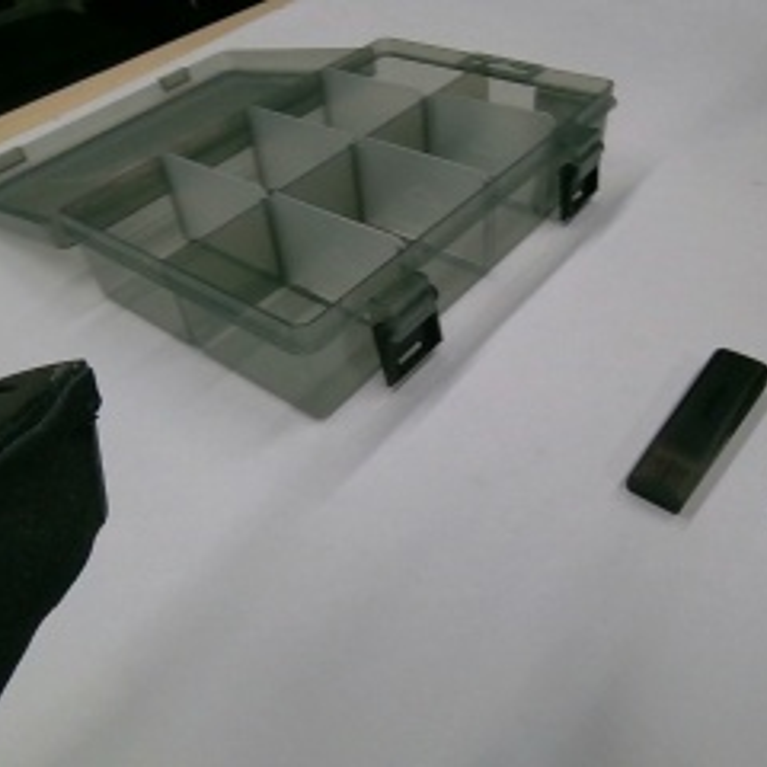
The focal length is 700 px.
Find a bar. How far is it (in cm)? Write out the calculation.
Pixel: (701, 429)
Edges: (671, 410), (724, 446)
Span in pixels = √((724 - 671)² + (446 - 410)²) = 64 px
Real span ≈ 1.7 cm
Depth = focal length · real span / span in pixels = 700 · 1.7 / 64 = 18.6 cm
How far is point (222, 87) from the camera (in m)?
0.418
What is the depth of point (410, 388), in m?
0.233
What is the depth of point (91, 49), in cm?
119.2
